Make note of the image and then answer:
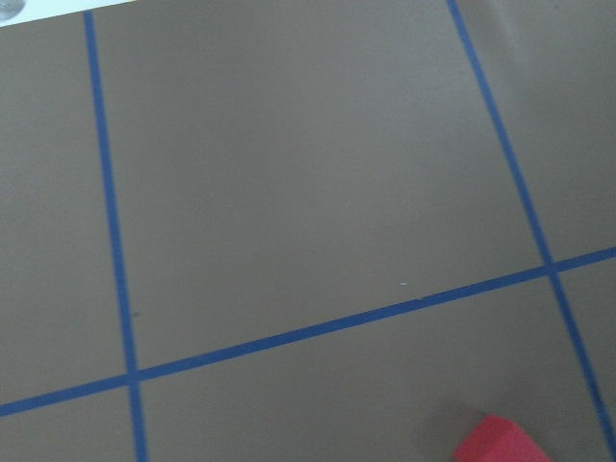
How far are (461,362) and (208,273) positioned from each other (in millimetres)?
249

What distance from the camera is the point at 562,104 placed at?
0.49 meters

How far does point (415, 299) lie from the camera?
42.6cm

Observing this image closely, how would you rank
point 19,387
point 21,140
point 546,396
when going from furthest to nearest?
point 21,140, point 546,396, point 19,387

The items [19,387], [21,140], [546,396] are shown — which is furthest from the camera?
[21,140]

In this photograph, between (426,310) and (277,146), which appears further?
(277,146)

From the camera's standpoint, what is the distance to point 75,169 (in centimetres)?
43.4

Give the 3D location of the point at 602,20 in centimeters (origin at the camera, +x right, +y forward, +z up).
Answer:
(34.7, 52.3, 25.0)

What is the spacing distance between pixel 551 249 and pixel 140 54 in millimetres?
469

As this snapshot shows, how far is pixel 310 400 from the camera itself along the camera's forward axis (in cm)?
39.8

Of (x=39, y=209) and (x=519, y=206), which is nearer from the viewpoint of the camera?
(x=39, y=209)

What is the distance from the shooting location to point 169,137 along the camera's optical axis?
44.9cm

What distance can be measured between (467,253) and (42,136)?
17.12 inches

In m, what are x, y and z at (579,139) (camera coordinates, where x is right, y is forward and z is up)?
(0.294, 0.482, 0.102)

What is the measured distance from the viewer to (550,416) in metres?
0.41

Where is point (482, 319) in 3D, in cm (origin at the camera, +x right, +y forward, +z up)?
(16.6, 42.5, -8.2)

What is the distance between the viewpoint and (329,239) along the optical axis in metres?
0.43

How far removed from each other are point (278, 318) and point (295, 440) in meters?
0.11

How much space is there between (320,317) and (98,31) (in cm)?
38.0

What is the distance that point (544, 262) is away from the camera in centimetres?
44.4

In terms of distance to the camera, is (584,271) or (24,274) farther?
(584,271)

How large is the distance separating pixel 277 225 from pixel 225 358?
0.13m

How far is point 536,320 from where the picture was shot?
1.406ft
